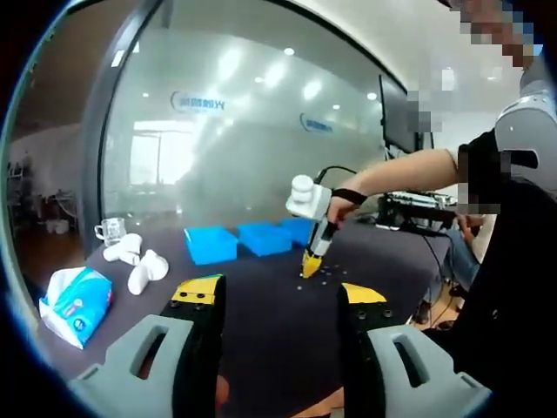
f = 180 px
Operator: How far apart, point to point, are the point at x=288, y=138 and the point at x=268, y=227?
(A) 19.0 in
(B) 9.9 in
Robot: A
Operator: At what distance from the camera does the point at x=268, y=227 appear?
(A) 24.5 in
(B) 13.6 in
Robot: A
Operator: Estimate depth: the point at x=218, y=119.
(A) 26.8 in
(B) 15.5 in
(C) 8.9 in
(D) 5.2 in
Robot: A
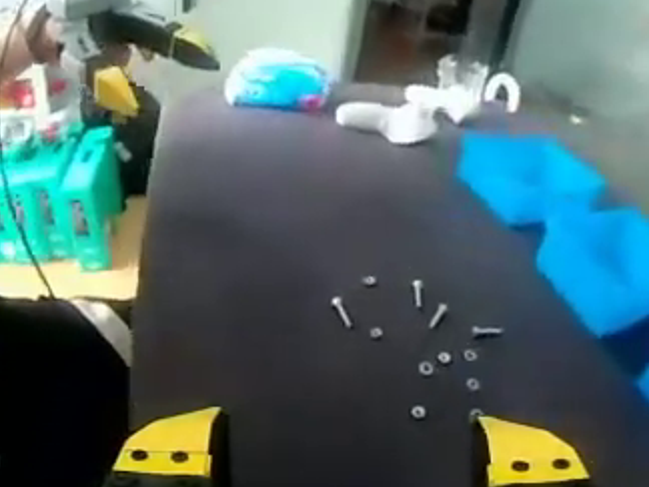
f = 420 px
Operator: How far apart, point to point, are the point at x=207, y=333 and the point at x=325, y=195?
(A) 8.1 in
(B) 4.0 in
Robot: A
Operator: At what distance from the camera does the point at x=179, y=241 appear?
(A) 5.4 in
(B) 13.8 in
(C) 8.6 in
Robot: B
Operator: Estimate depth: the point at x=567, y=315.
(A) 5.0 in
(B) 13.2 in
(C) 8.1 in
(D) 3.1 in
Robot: B
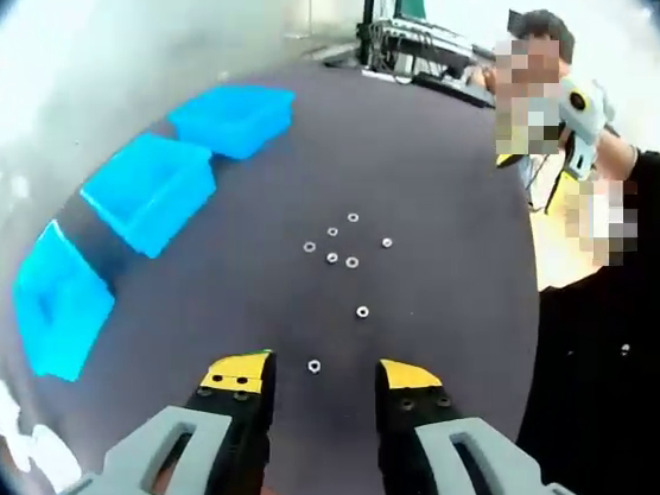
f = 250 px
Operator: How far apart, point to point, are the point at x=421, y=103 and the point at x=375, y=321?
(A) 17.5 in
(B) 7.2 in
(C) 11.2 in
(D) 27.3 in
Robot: A
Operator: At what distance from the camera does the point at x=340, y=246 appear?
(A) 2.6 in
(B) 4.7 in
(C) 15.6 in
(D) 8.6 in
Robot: D
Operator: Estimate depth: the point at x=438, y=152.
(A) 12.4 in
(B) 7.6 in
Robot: A
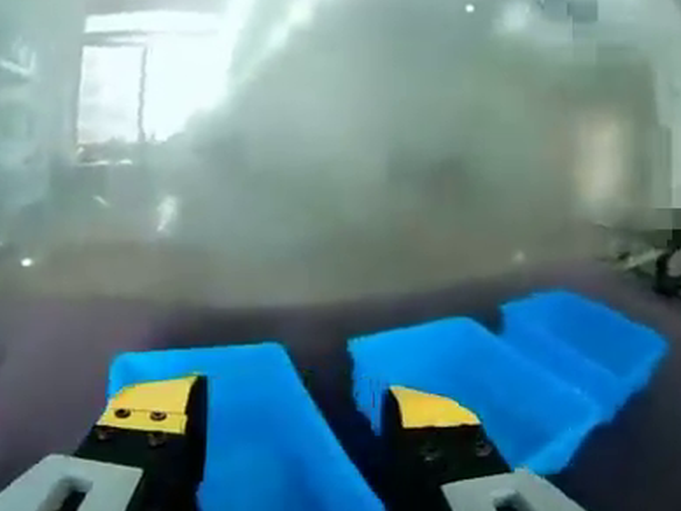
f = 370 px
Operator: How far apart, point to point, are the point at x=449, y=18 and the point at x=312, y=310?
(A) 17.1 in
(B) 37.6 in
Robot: A
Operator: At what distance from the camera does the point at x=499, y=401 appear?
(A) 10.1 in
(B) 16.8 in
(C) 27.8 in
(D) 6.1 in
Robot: A
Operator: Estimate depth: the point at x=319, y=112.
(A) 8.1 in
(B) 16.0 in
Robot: B
